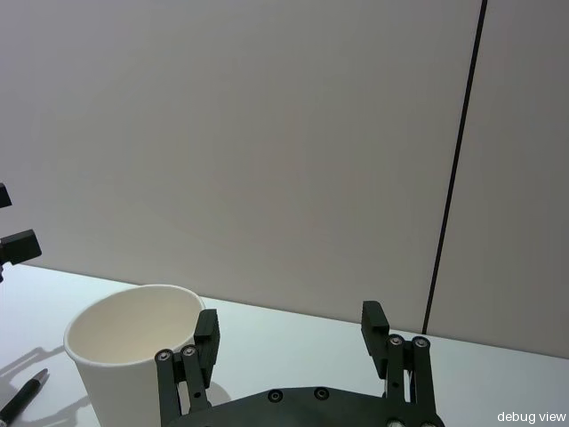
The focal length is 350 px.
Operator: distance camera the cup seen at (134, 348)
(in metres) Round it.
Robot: Approximately 0.27 m
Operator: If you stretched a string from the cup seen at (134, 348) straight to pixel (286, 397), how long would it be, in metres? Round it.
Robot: Approximately 0.21 m
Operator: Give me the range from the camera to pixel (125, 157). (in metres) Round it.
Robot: Approximately 0.42 m
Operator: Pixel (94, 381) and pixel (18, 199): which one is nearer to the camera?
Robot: Pixel (94, 381)
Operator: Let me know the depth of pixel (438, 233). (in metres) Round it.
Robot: Approximately 0.35 m
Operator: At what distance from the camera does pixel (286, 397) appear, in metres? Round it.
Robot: Approximately 0.10 m
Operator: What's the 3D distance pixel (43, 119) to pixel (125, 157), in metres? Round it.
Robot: Approximately 0.12 m
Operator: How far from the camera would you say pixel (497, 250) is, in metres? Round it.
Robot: Approximately 0.34 m
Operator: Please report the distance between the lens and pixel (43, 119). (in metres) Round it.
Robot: Approximately 0.43 m
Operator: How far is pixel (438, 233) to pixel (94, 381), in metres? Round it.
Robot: Approximately 0.32 m
